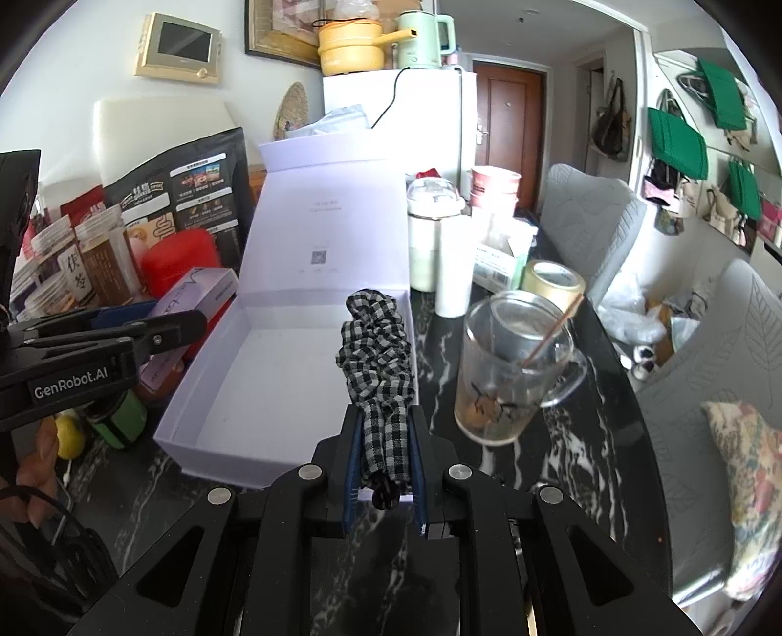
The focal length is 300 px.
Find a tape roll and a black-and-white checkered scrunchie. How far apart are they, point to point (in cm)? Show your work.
Tape roll: pixel (536, 281), depth ≈ 39.8 cm
Black-and-white checkered scrunchie: pixel (373, 356), depth ≈ 12.6 cm
Offset across the image ≈ 24.4 cm
Depth offset = 39.8 - 12.6 = 27.2 cm
Distance = √(offset across the image² + depth offset²) = √(24.4² + 27.2²) = 36.5 cm
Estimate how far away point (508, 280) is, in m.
0.42
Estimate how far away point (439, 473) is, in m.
0.08
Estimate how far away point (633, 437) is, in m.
0.23
